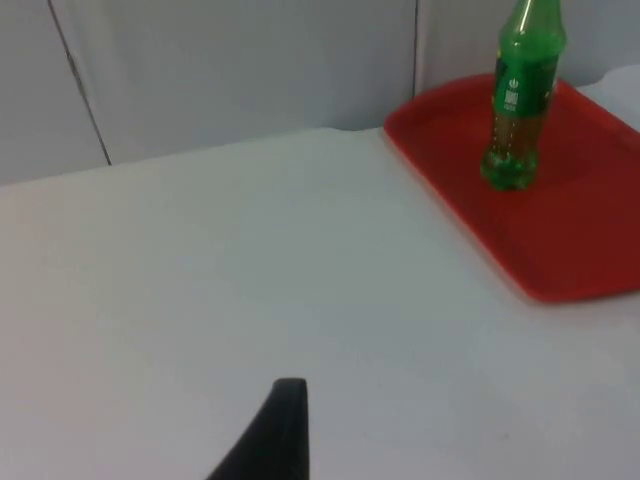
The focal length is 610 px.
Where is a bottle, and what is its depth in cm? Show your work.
Pixel: (532, 37)
Opposite edges: (495, 90), (550, 97)
Span in pixels = √((550 − 495)² + (97 − 90)²) = 55 px
Physical span ≈ 5.1 cm
Distance from the camera = focal length × physical span ÷ span in pixels = 610 × 5.1 ÷ 55 = 56.6 cm
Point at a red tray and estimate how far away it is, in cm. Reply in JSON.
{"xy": [563, 235], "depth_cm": 60.4}
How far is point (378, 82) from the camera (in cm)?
76.4
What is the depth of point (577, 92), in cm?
77.9
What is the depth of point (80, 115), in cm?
69.2
